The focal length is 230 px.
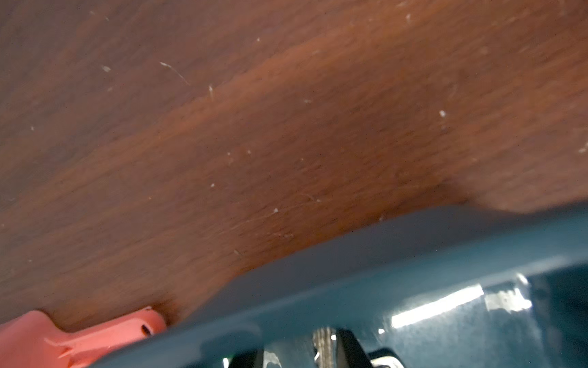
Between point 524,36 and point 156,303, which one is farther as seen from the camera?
point 156,303

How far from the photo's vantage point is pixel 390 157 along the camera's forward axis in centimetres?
8.8

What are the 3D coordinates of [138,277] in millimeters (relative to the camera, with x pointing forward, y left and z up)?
(110, 77, -44)

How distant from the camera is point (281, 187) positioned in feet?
0.31

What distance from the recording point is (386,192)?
89 mm

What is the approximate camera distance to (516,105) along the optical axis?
80 millimetres

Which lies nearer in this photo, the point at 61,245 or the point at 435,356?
the point at 435,356

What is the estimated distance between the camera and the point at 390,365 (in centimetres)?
8.9

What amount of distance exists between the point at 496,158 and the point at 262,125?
8.6 centimetres

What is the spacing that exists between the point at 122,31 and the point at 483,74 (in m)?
0.14

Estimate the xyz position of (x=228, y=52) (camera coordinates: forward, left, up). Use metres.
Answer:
(0.094, 0.026, 0.047)

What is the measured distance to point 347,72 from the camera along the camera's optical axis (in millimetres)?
88

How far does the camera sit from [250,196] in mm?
98

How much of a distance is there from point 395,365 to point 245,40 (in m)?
0.14

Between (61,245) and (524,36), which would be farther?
(61,245)

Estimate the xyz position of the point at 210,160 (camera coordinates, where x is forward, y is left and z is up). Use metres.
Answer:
(0.099, 0.036, 0.009)

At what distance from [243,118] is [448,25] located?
0.08 m

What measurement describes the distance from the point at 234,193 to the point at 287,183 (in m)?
0.02

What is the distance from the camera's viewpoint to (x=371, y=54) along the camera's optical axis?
8.6 cm

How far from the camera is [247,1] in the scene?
3.59 inches

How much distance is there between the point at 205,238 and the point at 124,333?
6.2 centimetres
